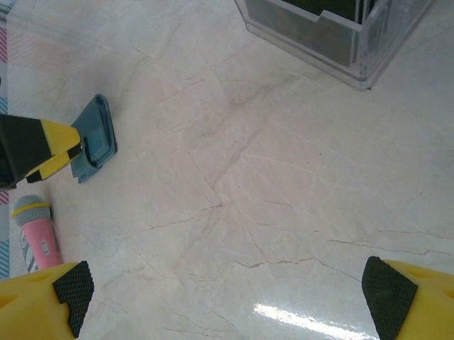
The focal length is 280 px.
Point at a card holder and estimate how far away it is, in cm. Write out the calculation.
Location: (96, 138)
Edges: (93, 174), (95, 95)
Size in the image = √((95 - 93)² + (174 - 95)²) = 79 px
Real size ≈ 9.8 cm
Distance from the camera = focal length · real size / size in the image = 280 · 9.8 / 79 = 34.7 cm
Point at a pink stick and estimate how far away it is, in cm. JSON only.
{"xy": [35, 237], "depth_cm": 42.4}
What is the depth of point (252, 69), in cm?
21.0
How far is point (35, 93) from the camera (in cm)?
51.6
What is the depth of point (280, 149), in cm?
19.5
